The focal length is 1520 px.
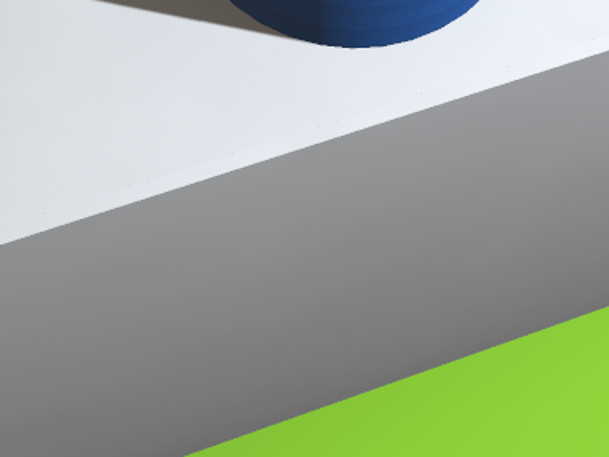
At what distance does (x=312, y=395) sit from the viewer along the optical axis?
2.177 ft

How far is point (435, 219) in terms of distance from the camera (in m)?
0.464

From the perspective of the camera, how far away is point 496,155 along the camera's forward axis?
42.3 centimetres

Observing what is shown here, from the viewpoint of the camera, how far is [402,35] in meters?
0.367

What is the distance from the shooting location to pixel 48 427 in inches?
21.43

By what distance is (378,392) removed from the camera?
2.305ft

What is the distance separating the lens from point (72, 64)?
367 millimetres

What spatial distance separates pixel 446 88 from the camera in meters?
0.367

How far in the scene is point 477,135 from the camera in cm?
39.9
